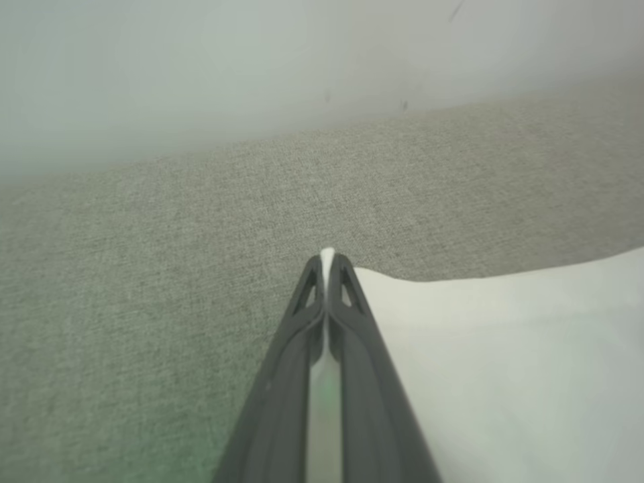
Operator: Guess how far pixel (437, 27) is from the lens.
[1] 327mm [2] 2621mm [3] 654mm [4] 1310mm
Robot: 1
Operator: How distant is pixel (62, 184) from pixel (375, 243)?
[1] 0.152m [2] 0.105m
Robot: 1
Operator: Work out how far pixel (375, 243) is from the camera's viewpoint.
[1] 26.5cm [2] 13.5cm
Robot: 2
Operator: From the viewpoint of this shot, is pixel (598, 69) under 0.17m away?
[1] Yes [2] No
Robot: 2
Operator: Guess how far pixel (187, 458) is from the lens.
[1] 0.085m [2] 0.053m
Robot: 1
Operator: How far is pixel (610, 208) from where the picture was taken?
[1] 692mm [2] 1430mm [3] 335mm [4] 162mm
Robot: 4
